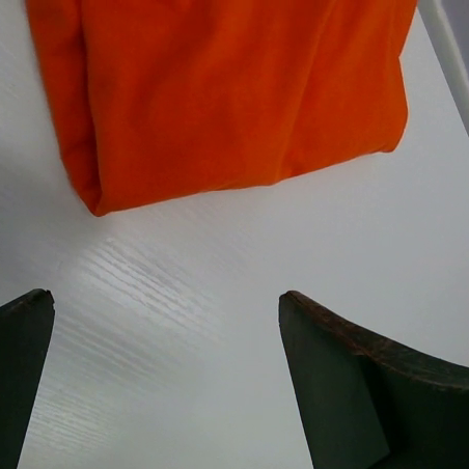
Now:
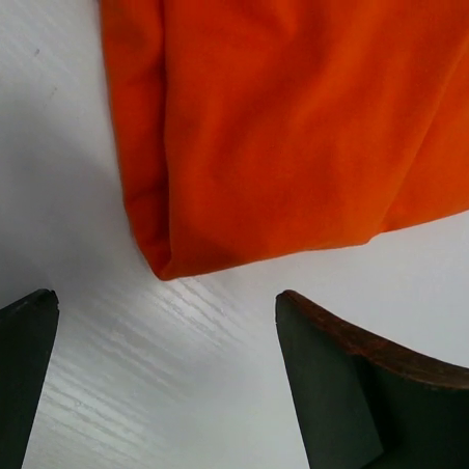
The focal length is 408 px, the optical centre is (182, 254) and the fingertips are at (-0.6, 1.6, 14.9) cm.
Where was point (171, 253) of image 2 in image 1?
[102, 192]
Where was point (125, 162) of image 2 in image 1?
[58, 120]
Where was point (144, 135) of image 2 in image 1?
[72, 97]
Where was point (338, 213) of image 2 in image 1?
[240, 155]
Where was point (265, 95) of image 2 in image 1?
[168, 57]
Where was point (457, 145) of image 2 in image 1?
[337, 99]
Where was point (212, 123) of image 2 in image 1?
[127, 83]
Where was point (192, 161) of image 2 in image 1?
[113, 114]
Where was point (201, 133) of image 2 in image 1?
[118, 90]
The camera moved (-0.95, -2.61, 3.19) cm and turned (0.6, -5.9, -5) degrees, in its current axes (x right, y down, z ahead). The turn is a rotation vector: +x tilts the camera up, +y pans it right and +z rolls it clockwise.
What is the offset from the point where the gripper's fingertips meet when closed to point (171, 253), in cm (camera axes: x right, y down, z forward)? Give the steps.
In image 1: (102, 192)
Lens distortion: small
Without the rotation = (102, 192) rotated by (-0.6, 5.9, 5) degrees = (150, 192)
Parallax in y = 192 - 253 = -61 px
Pixels from centre = 192 - 254 = -62 px
Depth = (focal length · move down - pixels from centre · move ahead) / parallax = (408 · (-2.61) - (-62) · 3.19) / (-61) = (-1064.88 - (-197.78)) / (-61) = -867.1 / (-61) = 14.2 cm
Right of the camera = (x - centre x) · depth / focal length = (171 - 182) · 14.2 / 408 = -0.4 cm
Down from the camera = (y - centre y) · depth / focal length = (253 - 254) · 14.2 / 408 = 0.0 cm
Offset = (right, down, depth) - fingertips = (-0.4, 0.0, 14.2) - (-0.6, 1.6, 14.9) = (0.2, -1.6, -0.7) cm
Is that point where the fingertips would close? maybe
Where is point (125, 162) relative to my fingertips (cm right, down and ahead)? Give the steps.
In image 1: (58, 120)
Lens distortion: small
Without the rotation = (58, 120) rotated by (-0.6, 5.9, 5) degrees = (114, 120)
Parallax in y = 120 - 162 = -42 px
Pixels from centre = 120 - 254 = -134 px
Depth = (focal length · move down - pixels from centre · move ahead) / parallax = (408 · (-2.61) - (-134) · 3.19) / (-42) = (-1064.88 - (-427.46)) / (-42) = -637.42 / (-42) = 15.2 cm
Right of the camera = (x - centre x) · depth / focal length = (125 - 182) · 15.2 / 408 = -2.1 cm
Down from the camera = (y - centre y) · depth / focal length = (162 - 254) · 15.2 / 408 = -3.4 cm
Offset = (right, down, depth) - fingertips = (-2.1, -3.4, 15.2) - (-0.6, 1.6, 14.9) = (-1.5, -5.0, 0.3) cm
Is that point where the fingertips would close? no
